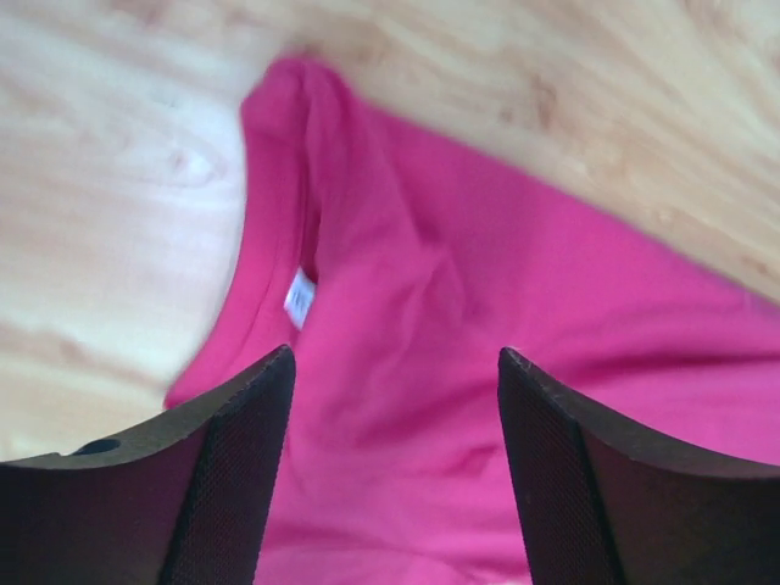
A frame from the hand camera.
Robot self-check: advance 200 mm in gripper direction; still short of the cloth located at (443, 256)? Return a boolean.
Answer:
False
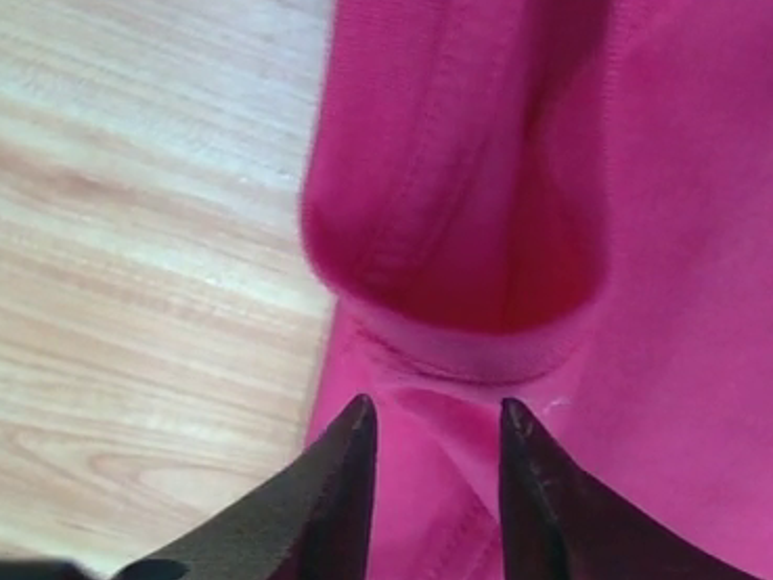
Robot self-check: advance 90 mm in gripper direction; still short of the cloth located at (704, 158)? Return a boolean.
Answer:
False
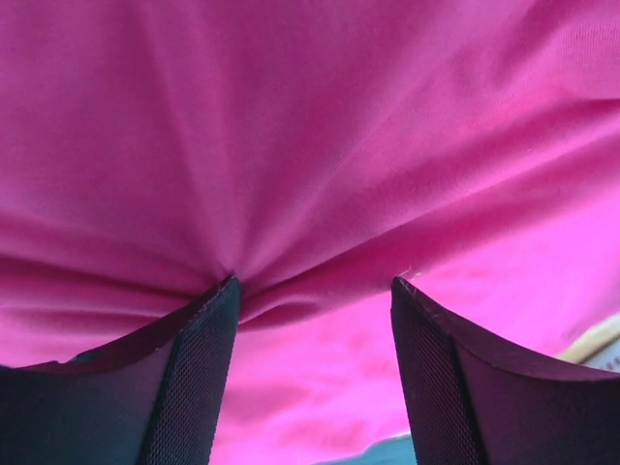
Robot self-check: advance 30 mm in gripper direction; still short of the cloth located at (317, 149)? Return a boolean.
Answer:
False
